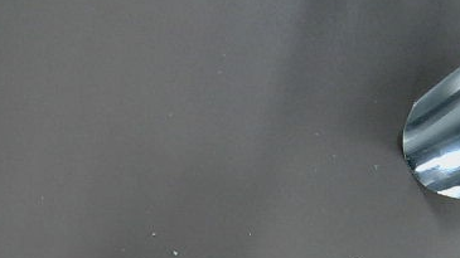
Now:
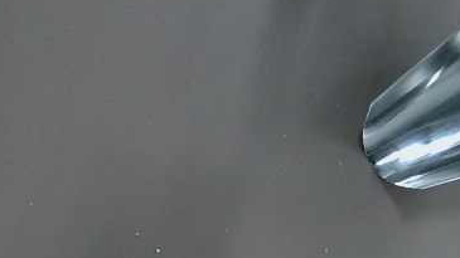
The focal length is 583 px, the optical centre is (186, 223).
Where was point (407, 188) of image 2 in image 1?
[450, 197]
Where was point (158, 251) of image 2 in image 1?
[175, 253]
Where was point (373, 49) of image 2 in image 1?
[418, 42]
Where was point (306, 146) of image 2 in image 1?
[340, 147]
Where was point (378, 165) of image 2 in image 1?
[418, 171]
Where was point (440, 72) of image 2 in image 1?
out of view
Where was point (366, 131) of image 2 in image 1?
[406, 134]
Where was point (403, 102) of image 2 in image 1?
[450, 103]
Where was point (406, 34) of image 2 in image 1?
[456, 26]
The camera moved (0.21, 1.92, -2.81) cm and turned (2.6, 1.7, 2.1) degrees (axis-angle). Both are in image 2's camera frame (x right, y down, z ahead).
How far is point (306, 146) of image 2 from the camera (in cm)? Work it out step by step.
Match in image 1: (340, 147)
Lens distortion: small
Corrected for the turn = (340, 147) rotated by (-2.6, -1.7, -2.1) degrees = (319, 169)
Disparity in y = 169 - 146 = 23 px
Pixels from centre = 169 - 223 = -54 px
Depth = (focal length * move down - pixels from centre * move ahead) / disparity = (583 * 1.92 - (-54) * (-2.81)) / 23 = (1119.36 - 151.74) / 23 = 967.62 / 23 = 42.1 cm
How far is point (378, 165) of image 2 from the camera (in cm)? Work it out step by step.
Match in image 1: (418, 171)
Lens distortion: small
Corrected for the turn = (418, 171) rotated by (-2.6, -1.7, -2.1) degrees = (396, 190)
Disparity in y = 190 - 165 = 25 px
Pixels from centre = 190 - 223 = -33 px
Depth = (focal length * move down - pixels from centre * move ahead) / disparity = (583 * 1.92 - (-33) * (-2.81)) / 25 = (1119.36 - 92.73) / 25 = 1026.63 / 25 = 41.1 cm
